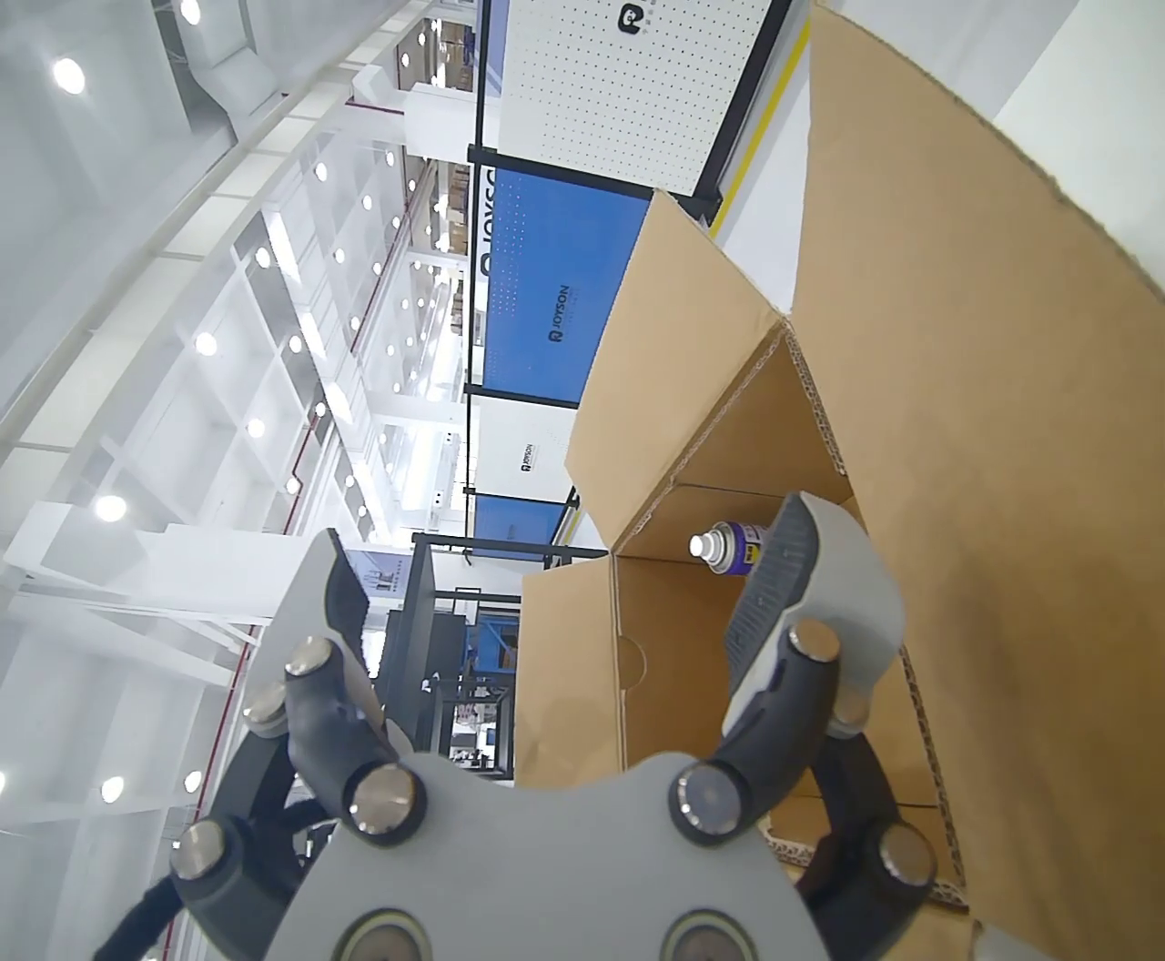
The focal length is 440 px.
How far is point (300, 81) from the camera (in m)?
4.148
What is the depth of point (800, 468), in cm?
32.5
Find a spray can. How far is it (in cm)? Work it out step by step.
Pixel: (720, 550)
Edges: (723, 574), (730, 522)
Apparent size = sqrt((730 - 723)**2 + (574 - 522)**2) = 52 px
Physical size ~ 4.2 cm
Depth = focal length * physical size / apparent size = 440 * 4.2 / 52 = 35.5 cm
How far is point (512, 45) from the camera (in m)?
1.357
